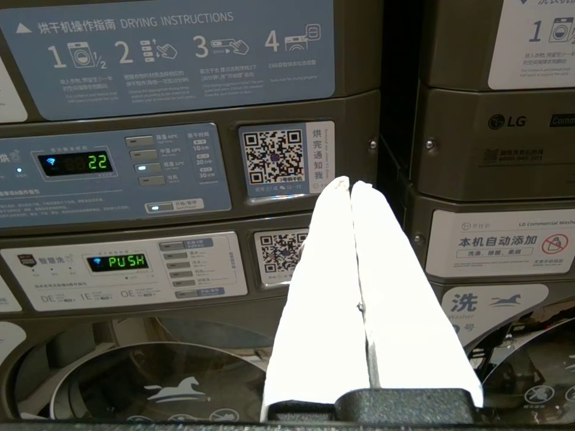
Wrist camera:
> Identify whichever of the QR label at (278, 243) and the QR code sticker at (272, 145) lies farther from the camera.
The QR label.
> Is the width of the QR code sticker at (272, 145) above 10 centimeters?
No.
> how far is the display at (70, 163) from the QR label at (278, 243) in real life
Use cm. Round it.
24 centimeters.
